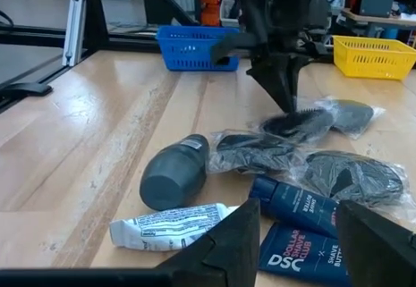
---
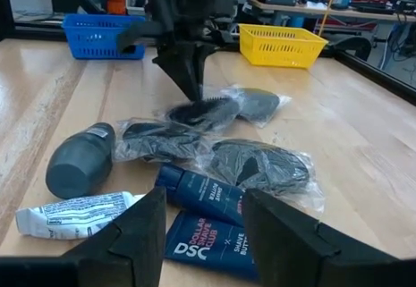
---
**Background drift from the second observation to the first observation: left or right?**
right

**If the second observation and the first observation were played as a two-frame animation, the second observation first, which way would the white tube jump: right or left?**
right

